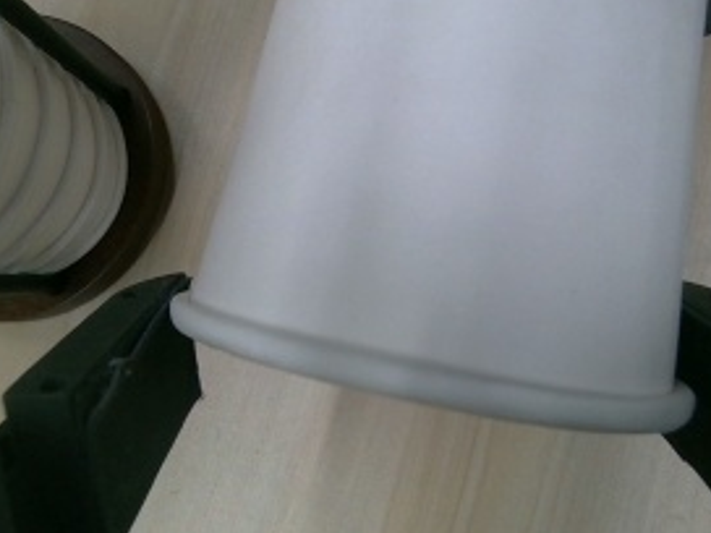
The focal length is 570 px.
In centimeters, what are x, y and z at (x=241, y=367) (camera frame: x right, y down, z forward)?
(-3.8, 3.4, 19.2)

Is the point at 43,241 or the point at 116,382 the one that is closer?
the point at 116,382

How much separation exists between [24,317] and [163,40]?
0.109 metres

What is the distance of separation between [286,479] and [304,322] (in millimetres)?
143

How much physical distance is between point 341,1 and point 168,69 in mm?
161

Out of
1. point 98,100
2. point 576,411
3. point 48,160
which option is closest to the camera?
point 576,411

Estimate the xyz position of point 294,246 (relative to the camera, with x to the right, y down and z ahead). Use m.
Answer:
(-0.007, -0.002, 0.063)

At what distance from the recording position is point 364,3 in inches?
2.48

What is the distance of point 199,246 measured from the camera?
0.648 feet

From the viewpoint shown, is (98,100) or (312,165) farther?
(98,100)

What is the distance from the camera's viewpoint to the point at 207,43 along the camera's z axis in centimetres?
20.6

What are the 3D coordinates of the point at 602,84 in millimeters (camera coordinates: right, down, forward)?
(26, -19, 59)

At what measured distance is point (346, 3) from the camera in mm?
64

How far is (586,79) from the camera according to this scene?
0.059m

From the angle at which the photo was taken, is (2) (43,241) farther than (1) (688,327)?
Yes

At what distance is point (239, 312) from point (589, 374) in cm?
3.9

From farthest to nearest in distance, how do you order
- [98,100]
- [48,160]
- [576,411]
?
[98,100]
[48,160]
[576,411]

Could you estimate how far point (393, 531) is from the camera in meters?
0.183

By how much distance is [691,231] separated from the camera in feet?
0.610

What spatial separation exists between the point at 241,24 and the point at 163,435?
0.547ft

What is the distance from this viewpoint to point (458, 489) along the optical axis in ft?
0.601

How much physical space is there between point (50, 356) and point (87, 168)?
11.2 centimetres

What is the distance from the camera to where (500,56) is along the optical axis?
5.9 cm
